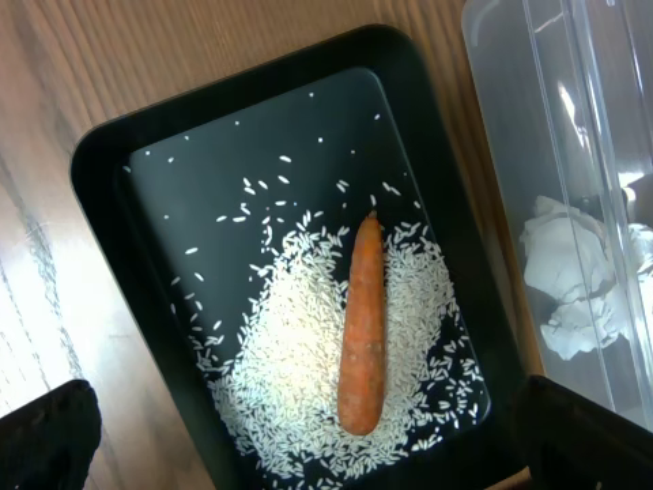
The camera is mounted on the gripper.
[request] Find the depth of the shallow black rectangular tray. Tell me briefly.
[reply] The shallow black rectangular tray is at a depth of 26.2 cm.
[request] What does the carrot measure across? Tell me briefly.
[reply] For the carrot, the width is 2.2 cm.
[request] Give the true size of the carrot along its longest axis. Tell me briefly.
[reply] Along its longest axis, the carrot measures 12.8 cm.
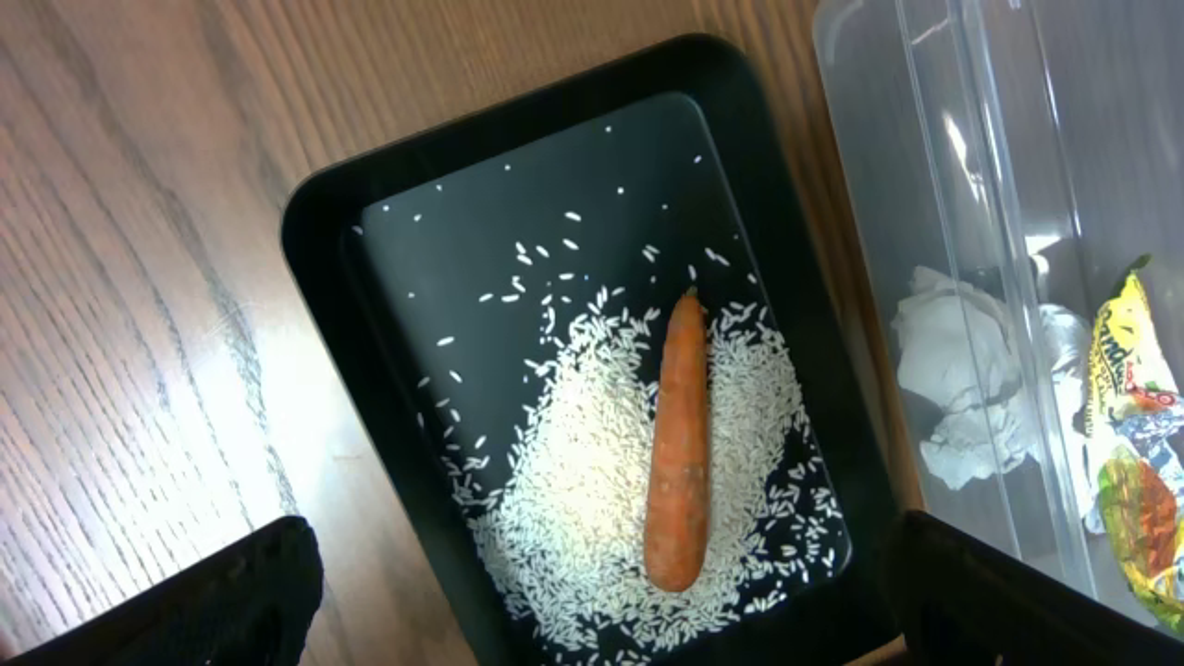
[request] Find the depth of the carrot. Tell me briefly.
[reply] The carrot is at a depth of 25.6 cm.
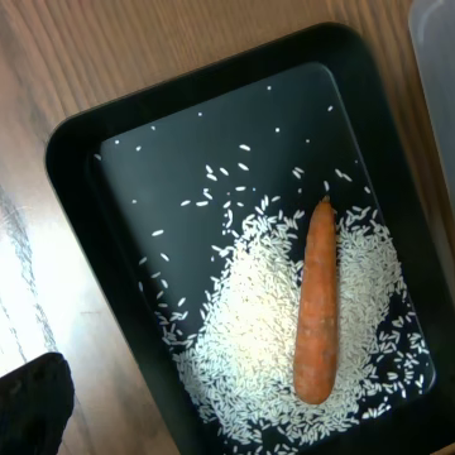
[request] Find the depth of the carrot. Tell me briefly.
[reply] The carrot is at a depth of 25.6 cm.
